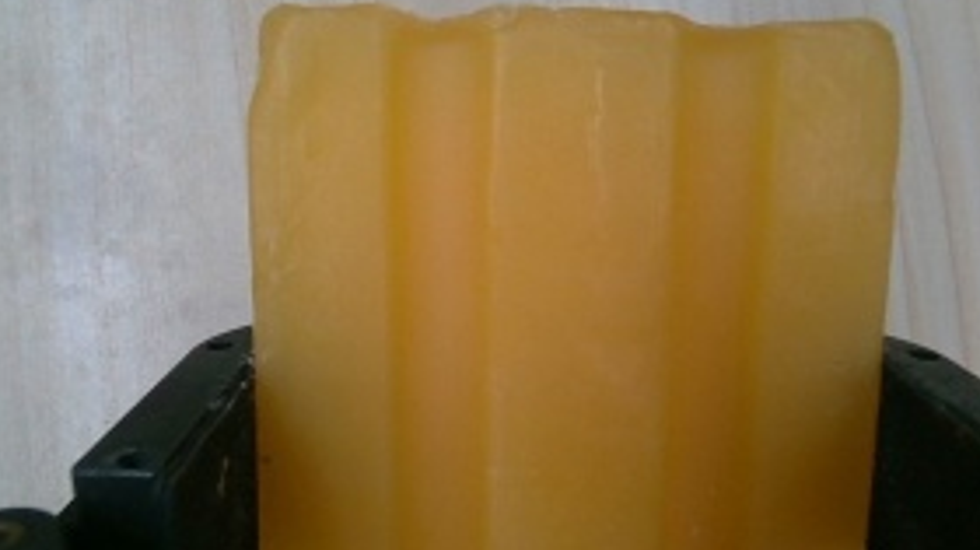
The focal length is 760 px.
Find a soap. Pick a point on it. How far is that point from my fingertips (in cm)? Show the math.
Where the fingertips would meet: pixel (541, 369), depth ~ 11.2 cm
Soap: pixel (572, 201), depth ~ 7.6 cm
Forward = object depth - fingertip depth = 7.6 - 11.2 = -3.6 cm
Right of the fingertips ~ 0.0 cm
Down from the fingertips ~ -1.9 cm
Total distance = sqrt(forward**2 + right**2 + down**2) = sqrt((-3.6)**2 + 0.0**2 + (-1.9)**2) = 4.1 cm
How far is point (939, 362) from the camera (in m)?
0.084
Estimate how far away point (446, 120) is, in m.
0.077
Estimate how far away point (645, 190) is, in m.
0.077
